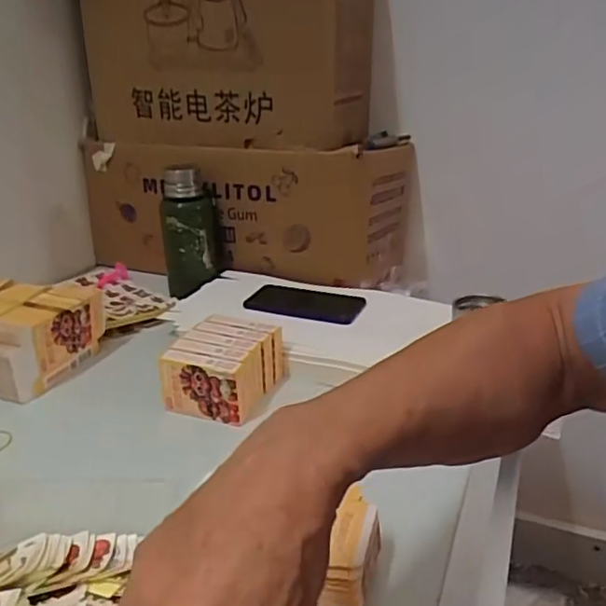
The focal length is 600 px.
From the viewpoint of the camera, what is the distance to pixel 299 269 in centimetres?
127.3

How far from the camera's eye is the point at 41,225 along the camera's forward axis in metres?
1.11

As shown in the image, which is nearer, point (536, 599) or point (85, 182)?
point (85, 182)

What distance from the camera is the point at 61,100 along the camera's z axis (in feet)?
3.19

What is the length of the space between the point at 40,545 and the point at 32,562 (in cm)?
1.6

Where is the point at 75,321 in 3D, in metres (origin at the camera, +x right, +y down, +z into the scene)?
(-0.278, 0.022, 0.729)

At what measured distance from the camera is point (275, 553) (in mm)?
248

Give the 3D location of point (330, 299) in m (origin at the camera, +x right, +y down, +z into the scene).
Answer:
(0.039, -0.005, 0.857)

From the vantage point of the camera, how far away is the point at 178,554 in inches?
9.95

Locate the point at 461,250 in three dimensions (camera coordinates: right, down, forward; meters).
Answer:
(0.355, -0.118, 1.338)

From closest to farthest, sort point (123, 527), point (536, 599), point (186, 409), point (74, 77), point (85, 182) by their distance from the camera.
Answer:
1. point (123, 527)
2. point (186, 409)
3. point (74, 77)
4. point (85, 182)
5. point (536, 599)

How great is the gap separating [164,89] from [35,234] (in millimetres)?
382

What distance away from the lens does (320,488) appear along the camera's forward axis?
269 millimetres

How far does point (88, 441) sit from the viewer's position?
641 millimetres

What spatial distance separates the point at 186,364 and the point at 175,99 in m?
0.57

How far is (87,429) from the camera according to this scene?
0.66 metres

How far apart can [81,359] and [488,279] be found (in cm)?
101.7

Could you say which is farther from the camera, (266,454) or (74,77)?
(74,77)

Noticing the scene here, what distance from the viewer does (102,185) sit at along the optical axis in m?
1.06

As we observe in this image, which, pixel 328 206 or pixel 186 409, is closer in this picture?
pixel 186 409

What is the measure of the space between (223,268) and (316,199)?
0.20m

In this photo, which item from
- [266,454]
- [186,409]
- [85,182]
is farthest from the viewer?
[85,182]

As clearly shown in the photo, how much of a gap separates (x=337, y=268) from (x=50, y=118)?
0.62 meters
